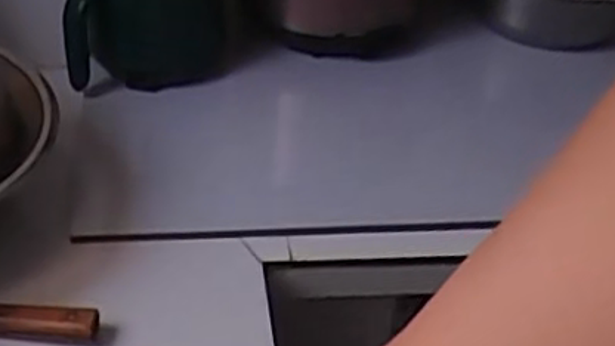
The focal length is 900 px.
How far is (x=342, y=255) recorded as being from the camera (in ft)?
2.896

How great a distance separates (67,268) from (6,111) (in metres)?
0.162

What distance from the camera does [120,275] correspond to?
835 millimetres

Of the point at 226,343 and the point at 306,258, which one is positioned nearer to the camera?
the point at 226,343

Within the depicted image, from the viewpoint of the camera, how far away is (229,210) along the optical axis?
114.7cm

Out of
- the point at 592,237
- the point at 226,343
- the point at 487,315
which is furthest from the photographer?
the point at 226,343

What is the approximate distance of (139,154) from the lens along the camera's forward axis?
107.6 cm

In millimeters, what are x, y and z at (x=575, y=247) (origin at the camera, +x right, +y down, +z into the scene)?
(74, 21, 252)

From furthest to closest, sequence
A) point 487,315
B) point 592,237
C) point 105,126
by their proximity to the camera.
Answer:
point 105,126 > point 487,315 > point 592,237

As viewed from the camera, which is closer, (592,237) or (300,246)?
(592,237)

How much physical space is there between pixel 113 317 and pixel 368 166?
47.4cm

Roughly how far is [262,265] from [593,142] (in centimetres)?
61.3

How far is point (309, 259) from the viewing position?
2.873 feet

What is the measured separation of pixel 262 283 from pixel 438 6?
49.2 cm

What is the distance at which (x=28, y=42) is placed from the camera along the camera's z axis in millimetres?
1270

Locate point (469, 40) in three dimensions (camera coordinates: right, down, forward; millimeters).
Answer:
(201, -164, 1149)

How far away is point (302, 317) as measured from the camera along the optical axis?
0.914 metres

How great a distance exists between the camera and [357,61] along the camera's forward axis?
1116 millimetres

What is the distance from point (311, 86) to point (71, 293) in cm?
42.9

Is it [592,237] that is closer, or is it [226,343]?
[592,237]

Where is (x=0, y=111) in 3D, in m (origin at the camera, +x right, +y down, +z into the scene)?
(-0.293, -0.058, 0.852)

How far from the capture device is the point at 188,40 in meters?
1.097

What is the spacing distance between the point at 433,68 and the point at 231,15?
0.851 ft
